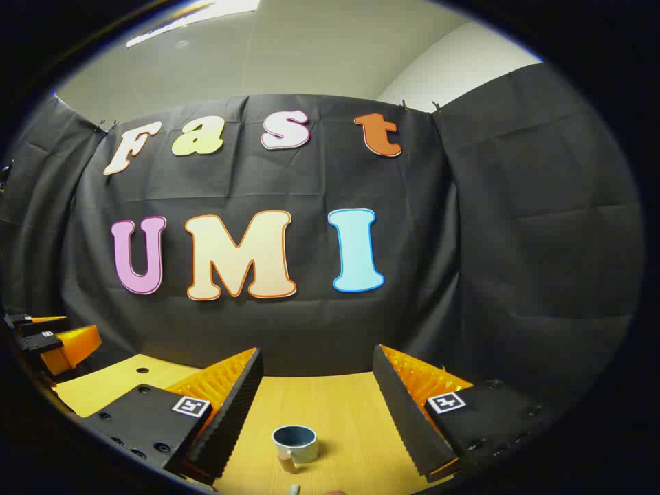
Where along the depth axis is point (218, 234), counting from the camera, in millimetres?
641

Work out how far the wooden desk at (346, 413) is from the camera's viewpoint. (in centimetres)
41

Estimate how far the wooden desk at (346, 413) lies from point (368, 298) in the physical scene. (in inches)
16

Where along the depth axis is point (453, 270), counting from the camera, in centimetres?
79

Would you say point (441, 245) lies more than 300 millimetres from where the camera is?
Yes

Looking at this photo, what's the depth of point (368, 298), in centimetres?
70

